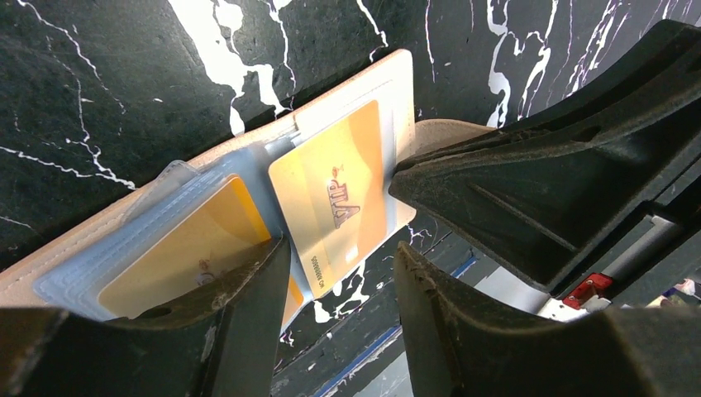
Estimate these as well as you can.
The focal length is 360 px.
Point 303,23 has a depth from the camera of 4.5 in.
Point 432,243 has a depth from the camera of 10.2 in.
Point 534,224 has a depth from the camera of 5.6 in.
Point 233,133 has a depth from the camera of 4.7 in.
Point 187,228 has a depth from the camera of 4.8 in.
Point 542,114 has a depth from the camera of 6.0 in.
